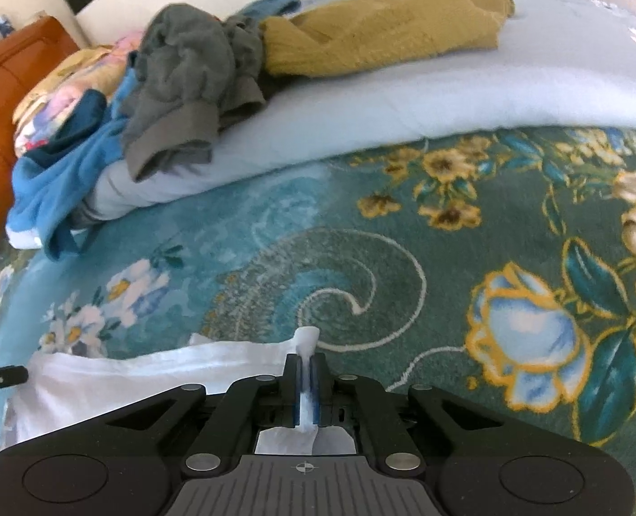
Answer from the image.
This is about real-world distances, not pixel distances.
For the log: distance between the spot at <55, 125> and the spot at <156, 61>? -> Roughly 0.740 m in a straight line.
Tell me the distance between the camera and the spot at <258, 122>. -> Roughly 0.297 m from the viewpoint.
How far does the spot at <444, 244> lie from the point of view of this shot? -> Its depth is about 0.202 m.
